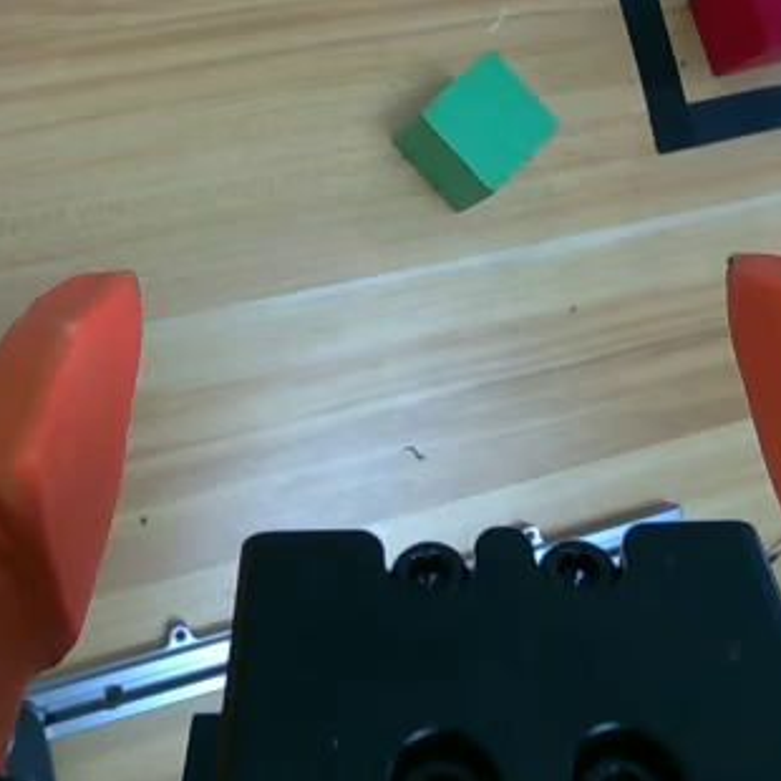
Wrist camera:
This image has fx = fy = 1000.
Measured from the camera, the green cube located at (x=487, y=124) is 36.9 centimeters away.
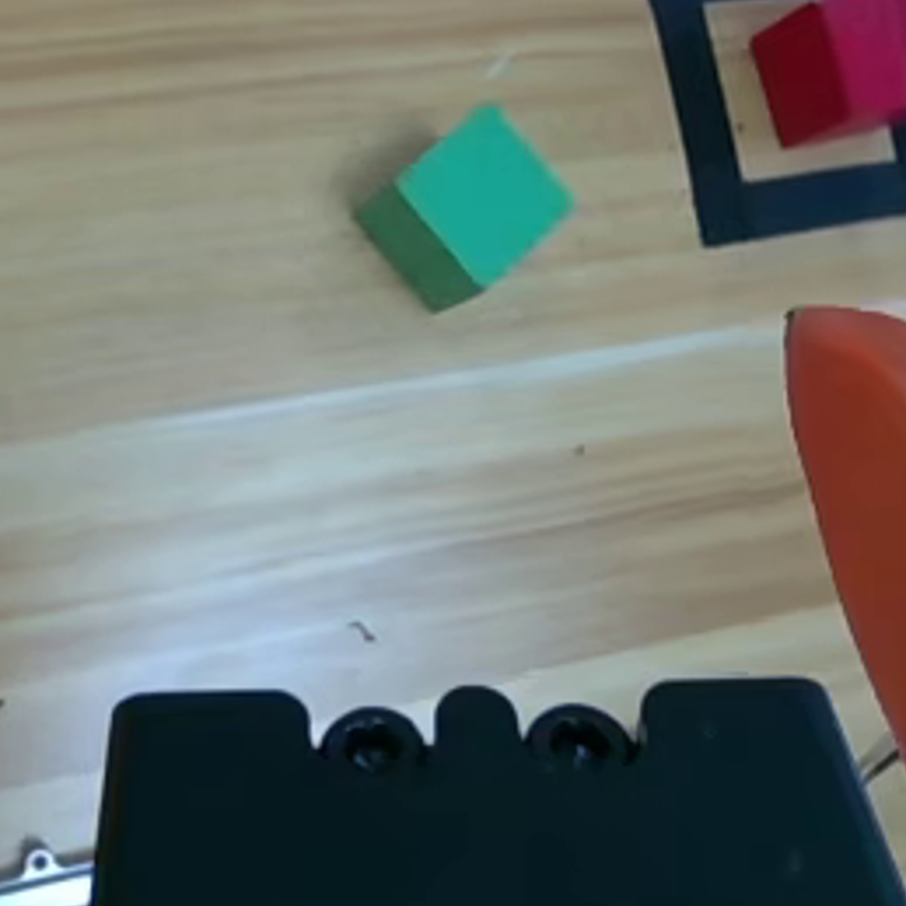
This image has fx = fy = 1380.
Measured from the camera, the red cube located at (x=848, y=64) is 42.5 centimeters away.
